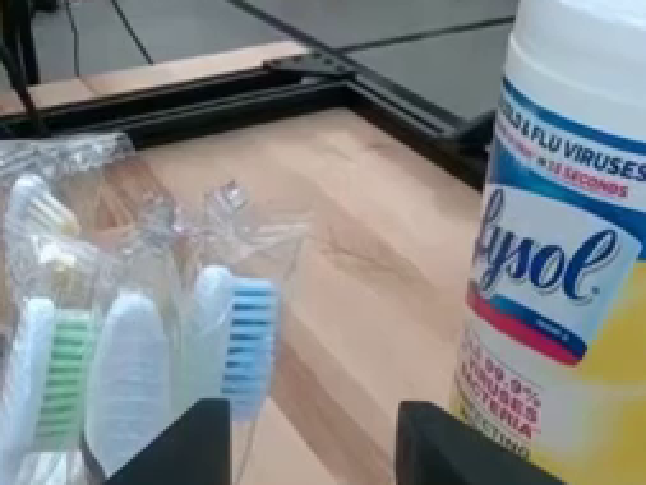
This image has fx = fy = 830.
* **pixel (x=162, y=483) camera range:** 7.7cm
* **pixel (x=591, y=325) depth value:** 25.8cm
* **distance between pixel (x=430, y=302) and pixel (x=162, y=483):** 41.1cm
* **farther of pixel (x=588, y=409) and pixel (x=430, y=302):** Pixel (x=430, y=302)
* **camera depth of pixel (x=435, y=54):** 355.3cm
